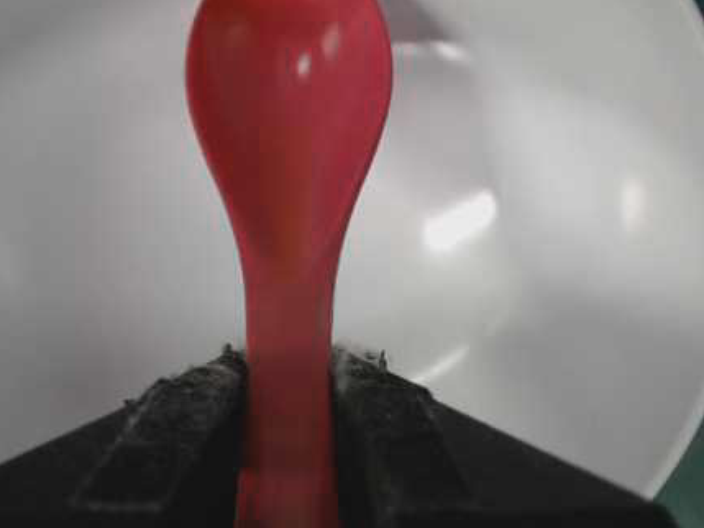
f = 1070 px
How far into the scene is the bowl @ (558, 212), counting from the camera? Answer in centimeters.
20.6
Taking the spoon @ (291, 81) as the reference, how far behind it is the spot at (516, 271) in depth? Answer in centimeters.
4.2
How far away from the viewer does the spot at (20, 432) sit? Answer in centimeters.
20.7
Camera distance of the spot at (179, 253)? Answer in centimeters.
22.9
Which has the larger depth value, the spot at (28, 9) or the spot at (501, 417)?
spot at (501, 417)
